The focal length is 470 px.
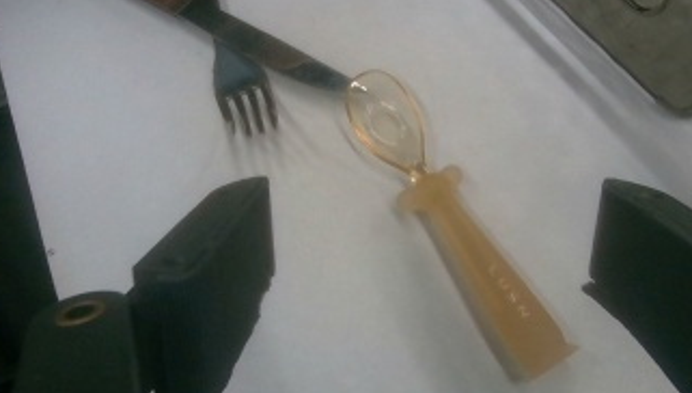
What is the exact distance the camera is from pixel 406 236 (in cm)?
18.0

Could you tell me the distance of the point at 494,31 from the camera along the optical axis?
211mm

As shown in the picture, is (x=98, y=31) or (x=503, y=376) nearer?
(x=503, y=376)

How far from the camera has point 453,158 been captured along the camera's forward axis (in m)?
0.190

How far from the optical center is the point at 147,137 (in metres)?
0.213

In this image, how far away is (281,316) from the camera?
175 mm

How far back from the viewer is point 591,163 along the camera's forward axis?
0.181 meters

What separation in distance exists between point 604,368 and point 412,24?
0.540 ft

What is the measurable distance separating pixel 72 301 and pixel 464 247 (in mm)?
125

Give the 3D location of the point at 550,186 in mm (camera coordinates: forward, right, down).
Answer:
(179, 81, -4)

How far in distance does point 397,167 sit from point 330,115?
0.128 ft

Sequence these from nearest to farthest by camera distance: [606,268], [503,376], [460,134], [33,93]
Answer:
[606,268] → [503,376] → [460,134] → [33,93]

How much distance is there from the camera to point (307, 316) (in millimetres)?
174

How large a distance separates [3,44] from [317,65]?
164 mm

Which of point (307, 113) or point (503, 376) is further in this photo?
point (307, 113)

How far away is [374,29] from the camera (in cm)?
22.1

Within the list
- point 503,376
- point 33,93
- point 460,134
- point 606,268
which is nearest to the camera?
point 606,268

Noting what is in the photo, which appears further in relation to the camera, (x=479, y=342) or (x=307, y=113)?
(x=307, y=113)

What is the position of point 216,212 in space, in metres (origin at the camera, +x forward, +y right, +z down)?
(0.086, -0.023, 0.003)

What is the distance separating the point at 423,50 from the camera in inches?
8.36

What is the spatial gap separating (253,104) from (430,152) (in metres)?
0.081

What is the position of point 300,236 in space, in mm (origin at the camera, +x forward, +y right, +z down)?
(186, -17, 15)

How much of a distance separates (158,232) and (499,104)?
0.493ft
